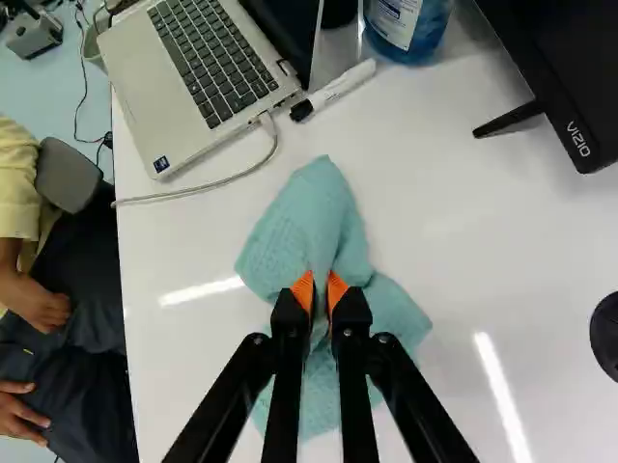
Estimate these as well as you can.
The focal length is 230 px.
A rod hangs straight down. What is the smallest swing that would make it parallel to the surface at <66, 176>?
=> 89°.
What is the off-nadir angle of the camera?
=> 17°.
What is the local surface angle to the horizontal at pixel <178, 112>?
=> 1°.
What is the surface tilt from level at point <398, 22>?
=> 89°.
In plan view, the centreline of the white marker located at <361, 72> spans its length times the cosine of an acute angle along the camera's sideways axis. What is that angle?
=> 31°.
